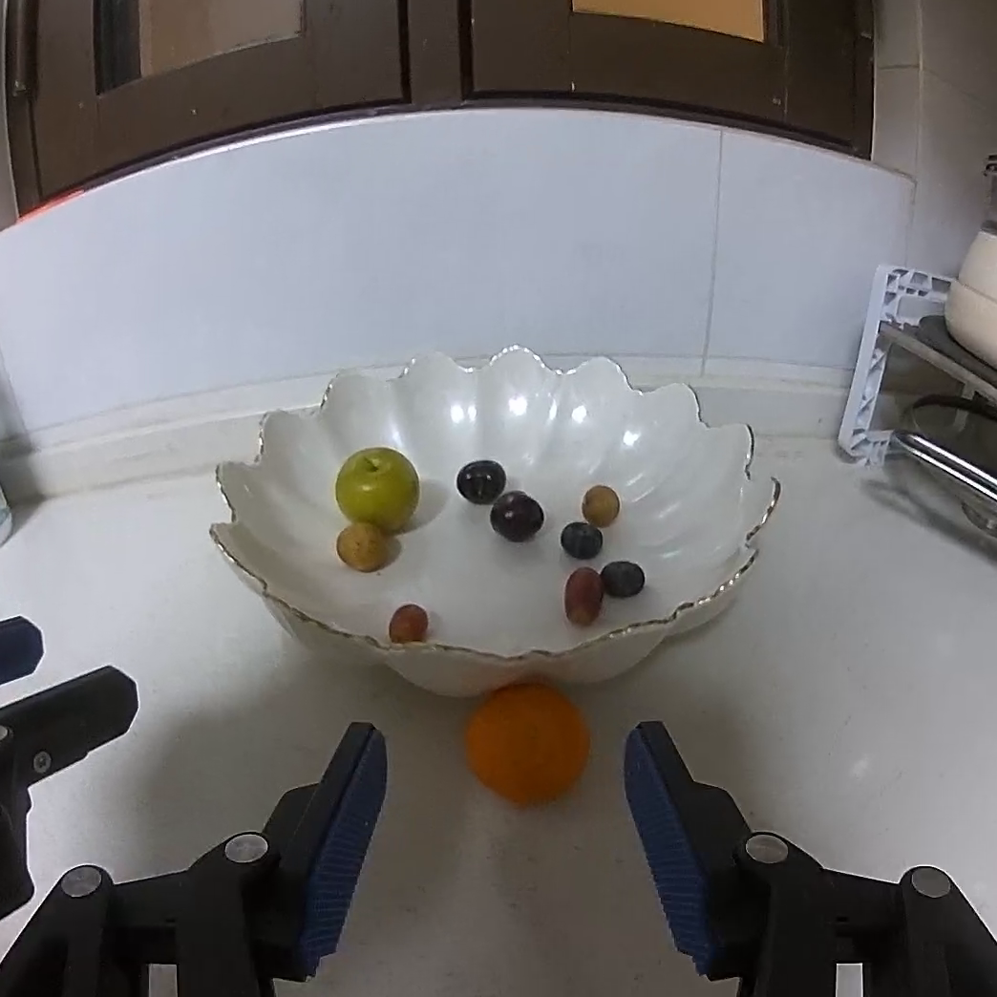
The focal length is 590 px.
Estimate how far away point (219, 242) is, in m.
0.331
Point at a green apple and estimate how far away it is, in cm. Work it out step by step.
Position in the image: (377, 491)
Edge pixels: (338, 474), (418, 499)
Span in pixels = √((418 − 338)² + (499 − 474)²) = 84 px
True span ≈ 4.7 cm
Distance from the camera = focal length × true span ÷ span in pixels = 590 × 4.7 ÷ 84 = 33.0 cm
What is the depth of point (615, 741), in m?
0.238
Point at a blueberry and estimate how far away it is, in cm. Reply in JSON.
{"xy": [483, 477], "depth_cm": 34.6}
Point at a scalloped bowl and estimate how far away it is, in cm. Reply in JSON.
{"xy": [573, 430], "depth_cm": 38.6}
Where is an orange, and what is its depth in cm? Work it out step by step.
Position in the image: (525, 736)
Edge pixels: (485, 700), (570, 786)
Span in pixels = √((570 − 485)² + (786 − 700)²) = 121 px
True span ≈ 4.4 cm
Distance from the camera = focal length × true span ÷ span in pixels = 590 × 4.4 ÷ 121 = 21.5 cm
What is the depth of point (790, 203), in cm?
33.9
